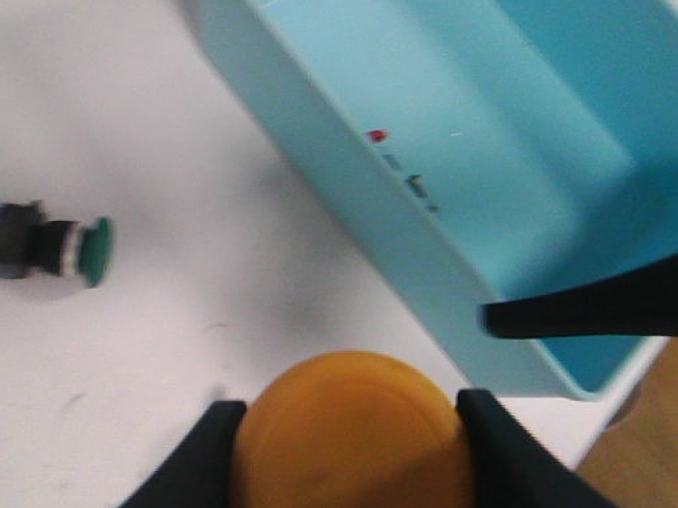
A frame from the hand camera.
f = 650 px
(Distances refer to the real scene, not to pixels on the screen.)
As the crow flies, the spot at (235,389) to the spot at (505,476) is 29.8 cm.
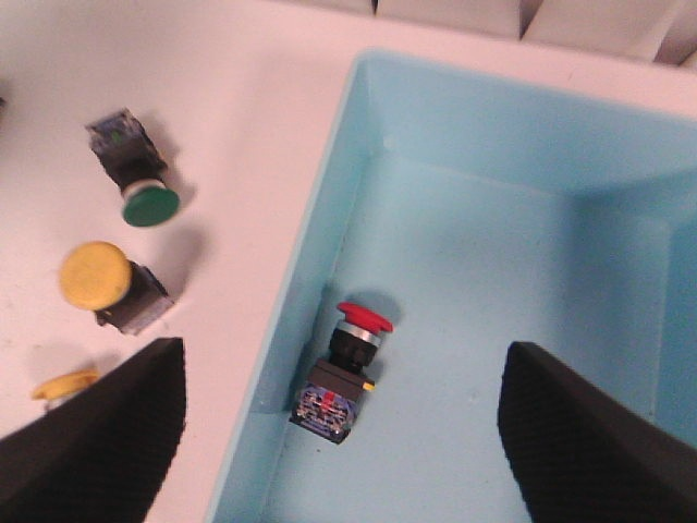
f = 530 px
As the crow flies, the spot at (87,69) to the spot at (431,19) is 27.8 cm.
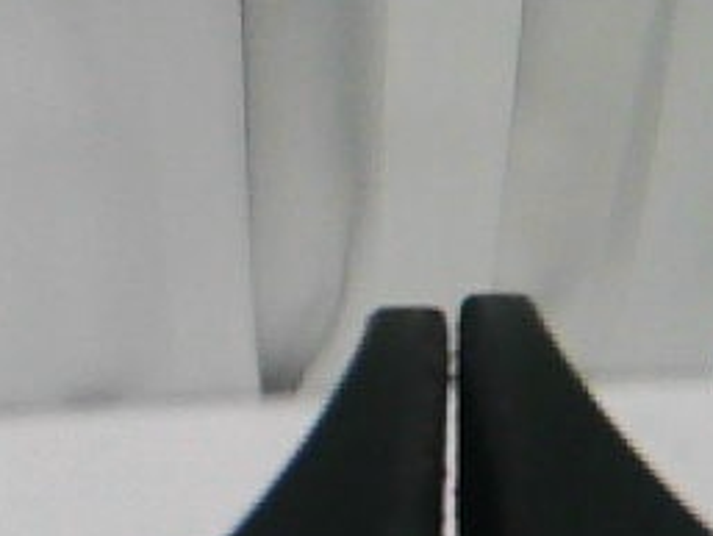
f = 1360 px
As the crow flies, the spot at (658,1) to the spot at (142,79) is 19.3 cm.
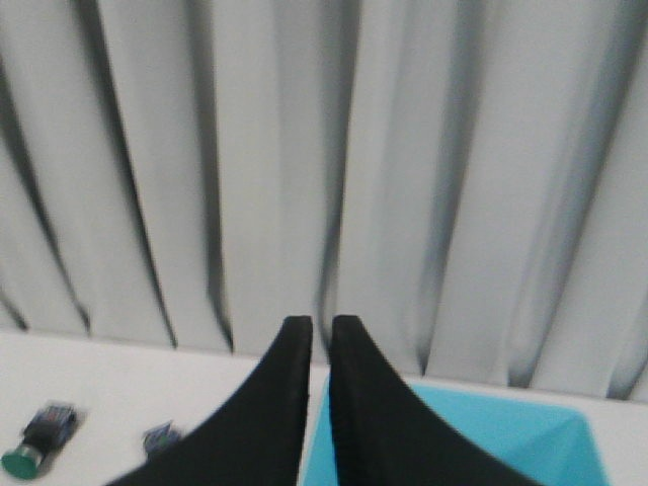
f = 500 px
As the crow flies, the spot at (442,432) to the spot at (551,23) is 41.3 cm.
